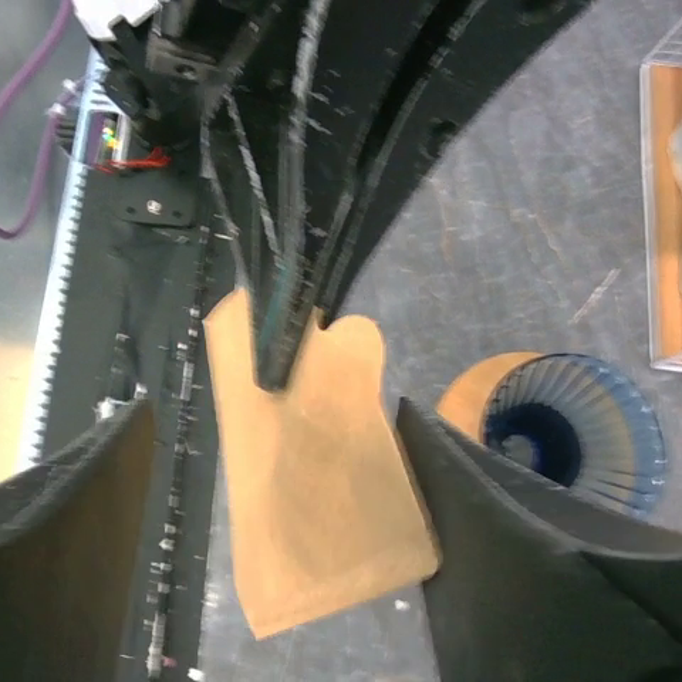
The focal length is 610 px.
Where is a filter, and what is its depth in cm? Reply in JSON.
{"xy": [570, 419], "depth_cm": 35.5}
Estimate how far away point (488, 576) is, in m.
0.086
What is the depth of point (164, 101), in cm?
44.7
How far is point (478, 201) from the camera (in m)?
0.550
